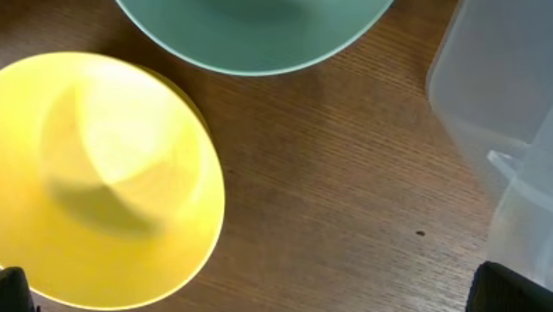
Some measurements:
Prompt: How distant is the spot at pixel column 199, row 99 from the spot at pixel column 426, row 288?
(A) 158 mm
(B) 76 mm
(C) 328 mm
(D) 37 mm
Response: A

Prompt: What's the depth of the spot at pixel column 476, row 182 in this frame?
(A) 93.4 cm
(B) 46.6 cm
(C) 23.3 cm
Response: C

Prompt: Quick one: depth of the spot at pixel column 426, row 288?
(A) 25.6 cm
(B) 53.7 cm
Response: A

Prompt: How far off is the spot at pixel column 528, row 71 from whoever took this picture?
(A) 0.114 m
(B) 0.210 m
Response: B

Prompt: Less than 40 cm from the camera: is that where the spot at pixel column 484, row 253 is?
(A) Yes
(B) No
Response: A

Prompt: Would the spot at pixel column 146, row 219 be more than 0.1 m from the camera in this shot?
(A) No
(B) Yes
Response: B

